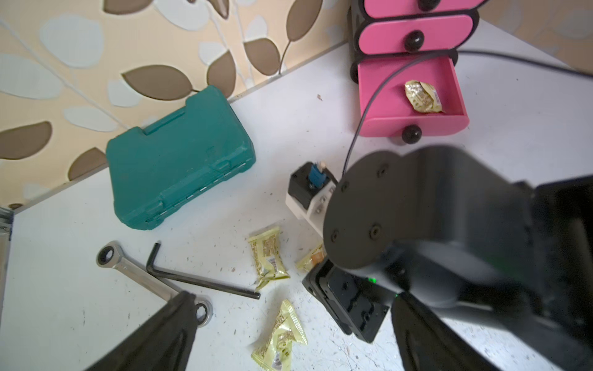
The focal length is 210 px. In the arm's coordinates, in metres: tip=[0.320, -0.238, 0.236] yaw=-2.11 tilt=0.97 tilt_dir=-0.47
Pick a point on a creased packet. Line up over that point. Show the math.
Creased packet: pixel (264, 244)
Where the gripper would land: (312, 304)
Offset right in the image ~ -0.069 m
Offset up in the image ~ 0.076 m
Image right, in the arm's axes = (cos(yaw), sin(yaw)) = (cos(-2.11), sin(-2.11)) = (-0.513, -0.858)
Image up, in the arm's axes = (-sin(yaw), cos(yaw)) = (0.858, -0.513)
Move = offset right * image right + offset up * image up = -0.069 * (-0.513, -0.858) + 0.076 * (0.858, -0.513) = (0.101, 0.020) m
Target = tip + move = (0.320, -0.238) + (0.101, 0.020) = (0.421, -0.218) m
Length of the move = sqrt(0.101**2 + 0.020**2) = 0.103 m
Already lined up (within 0.02 m)? 0.103 >= 0.02, so no
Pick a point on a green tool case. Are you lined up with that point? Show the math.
Green tool case: pixel (171, 160)
Where the gripper would land: (312, 304)
Offset right in the image ~ -0.232 m
Offset up in the image ~ 0.206 m
Image right, in the arm's axes = (cos(yaw), sin(yaw)) = (cos(-2.11), sin(-2.11)) = (-0.513, -0.858)
Image up, in the arm's axes = (-sin(yaw), cos(yaw)) = (0.858, -0.513)
Move = offset right * image right + offset up * image up = -0.232 * (-0.513, -0.858) + 0.206 * (0.858, -0.513) = (0.296, 0.093) m
Target = tip + move = (0.320, -0.238) + (0.296, 0.093) = (0.616, -0.145) m
Length of the move = sqrt(0.296**2 + 0.093**2) = 0.310 m
Lined up (within 0.02 m)? 0.310 >= 0.02, so no
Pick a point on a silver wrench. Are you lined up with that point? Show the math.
Silver wrench: pixel (112, 258)
Where the gripper would land: (312, 304)
Offset right in the image ~ -0.330 m
Offset up in the image ~ 0.065 m
Image right, in the arm's axes = (cos(yaw), sin(yaw)) = (cos(-2.11), sin(-2.11)) = (-0.513, -0.858)
Image up, in the arm's axes = (-sin(yaw), cos(yaw)) = (0.858, -0.513)
Move = offset right * image right + offset up * image up = -0.330 * (-0.513, -0.858) + 0.065 * (0.858, -0.513) = (0.225, 0.250) m
Target = tip + move = (0.320, -0.238) + (0.225, 0.250) = (0.545, 0.012) m
Length of the move = sqrt(0.225**2 + 0.250**2) = 0.336 m
Lined up (within 0.02 m)? 0.336 >= 0.02, so no
